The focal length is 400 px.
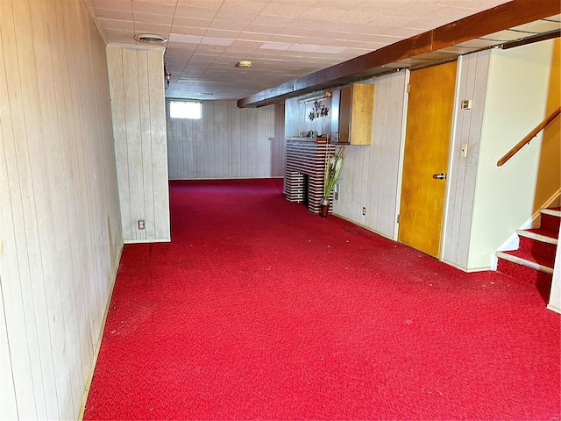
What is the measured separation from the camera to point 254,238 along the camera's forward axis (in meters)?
5.05

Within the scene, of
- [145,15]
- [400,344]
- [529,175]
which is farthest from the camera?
[529,175]

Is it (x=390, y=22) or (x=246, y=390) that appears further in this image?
(x=390, y=22)

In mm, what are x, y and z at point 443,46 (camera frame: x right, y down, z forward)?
(1386, -1401, 3434)

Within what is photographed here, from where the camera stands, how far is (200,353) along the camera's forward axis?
7.89 ft

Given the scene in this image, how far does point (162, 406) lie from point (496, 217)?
3.42 meters

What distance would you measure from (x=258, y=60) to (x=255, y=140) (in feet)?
22.5

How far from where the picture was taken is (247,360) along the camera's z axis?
2.35 meters

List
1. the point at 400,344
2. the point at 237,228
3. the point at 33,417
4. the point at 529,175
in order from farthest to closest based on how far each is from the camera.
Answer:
the point at 237,228
the point at 529,175
the point at 400,344
the point at 33,417

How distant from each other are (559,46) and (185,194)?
681 cm

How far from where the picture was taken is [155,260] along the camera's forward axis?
13.5ft

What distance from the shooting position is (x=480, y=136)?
369cm

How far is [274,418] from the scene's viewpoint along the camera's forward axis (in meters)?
1.88

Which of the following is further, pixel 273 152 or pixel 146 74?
pixel 273 152

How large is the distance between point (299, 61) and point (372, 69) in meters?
0.93

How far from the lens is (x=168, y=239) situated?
484 cm

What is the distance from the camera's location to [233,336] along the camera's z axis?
262 centimetres

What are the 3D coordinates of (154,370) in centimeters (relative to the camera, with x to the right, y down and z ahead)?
(-70, 88, 223)

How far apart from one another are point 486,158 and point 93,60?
137 inches

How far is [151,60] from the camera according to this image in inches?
174

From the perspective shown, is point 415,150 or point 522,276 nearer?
point 522,276

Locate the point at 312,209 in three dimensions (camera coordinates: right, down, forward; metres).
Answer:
(0.53, -0.02, 6.72)

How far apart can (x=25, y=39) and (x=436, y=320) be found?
2841mm
